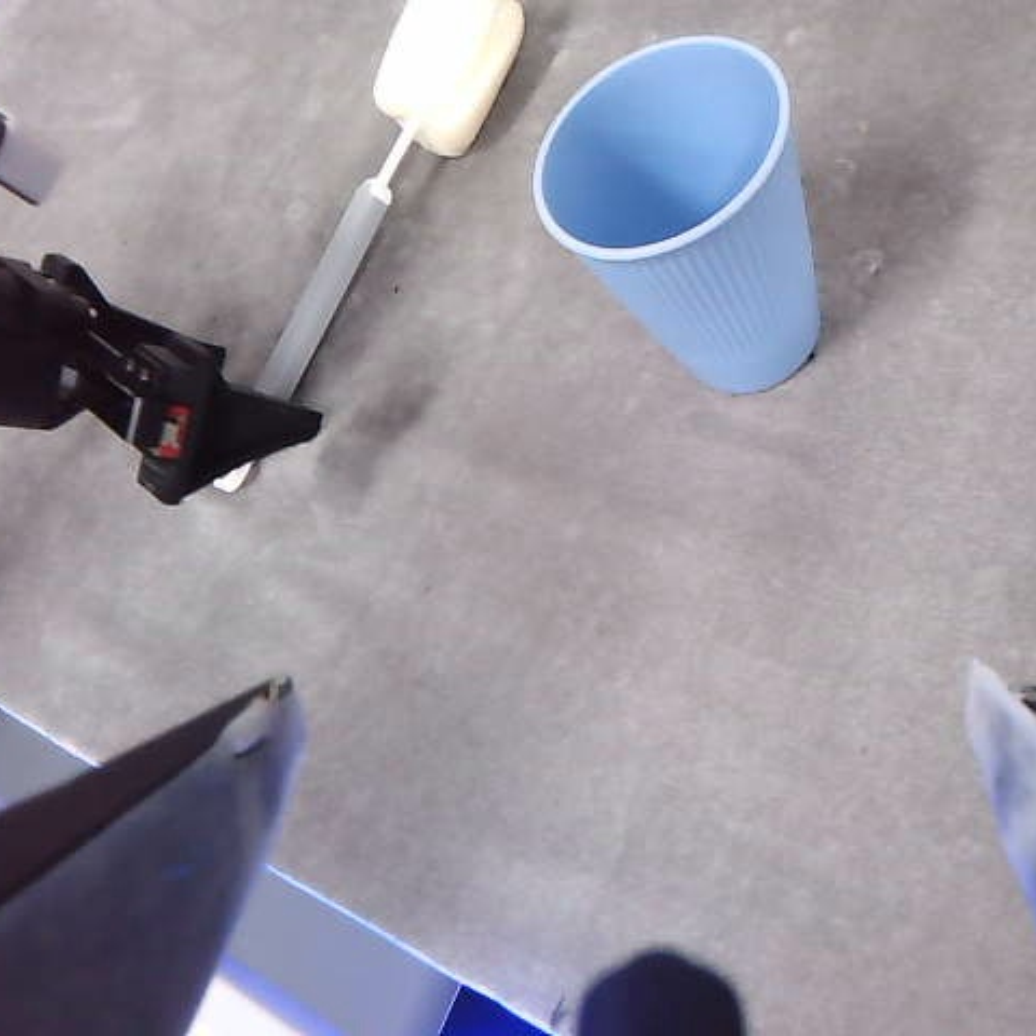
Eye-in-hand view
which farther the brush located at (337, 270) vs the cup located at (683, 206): the brush
